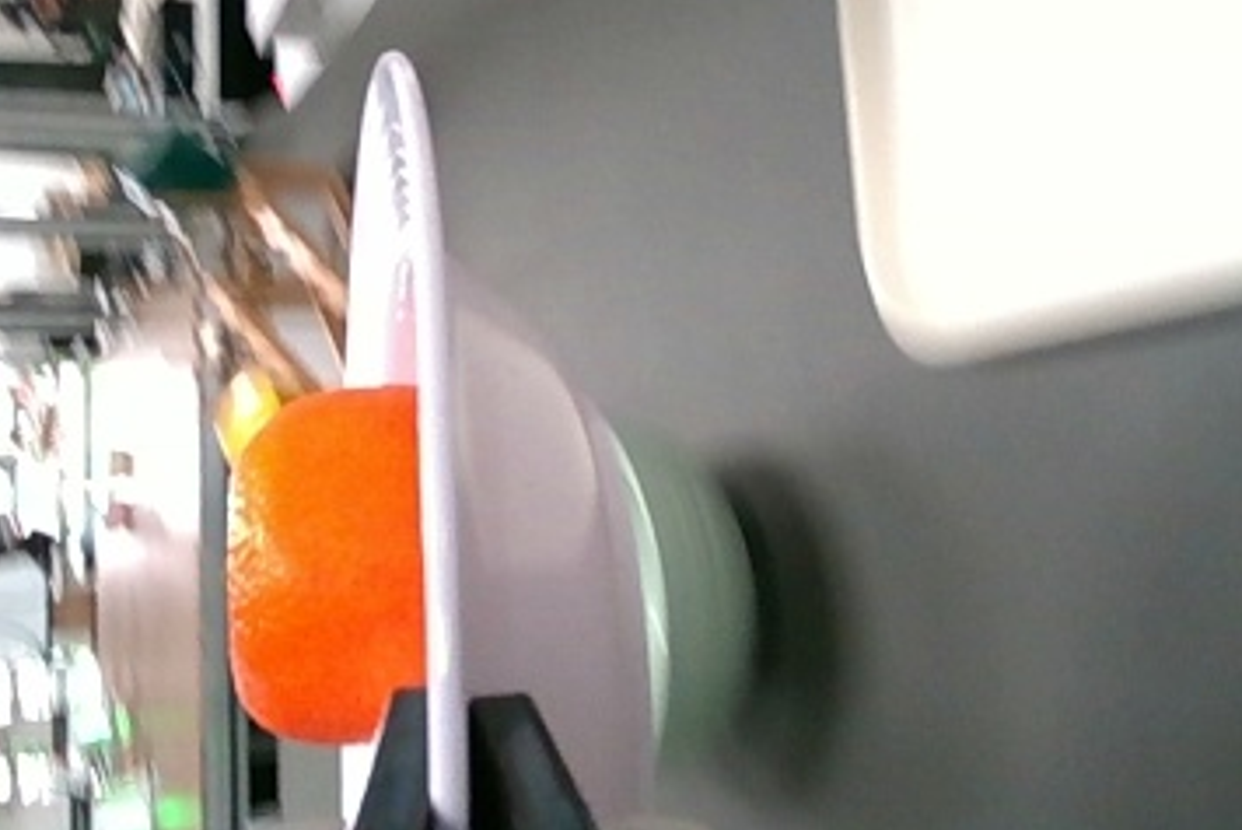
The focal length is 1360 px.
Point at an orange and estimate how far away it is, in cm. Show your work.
Pixel: (323, 534)
Endpoints: (317, 393), (331, 739)
Size in pixels = sqrt((331 - 317)^2 + (739 - 393)^2) = 346 px
Real size ≈ 5.2 cm
Distance = focal length * real size / size in pixels = 1360 * 5.2 / 346 = 20.4 cm
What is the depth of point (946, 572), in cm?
40.2
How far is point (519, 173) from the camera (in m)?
0.732
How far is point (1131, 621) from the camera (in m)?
0.337
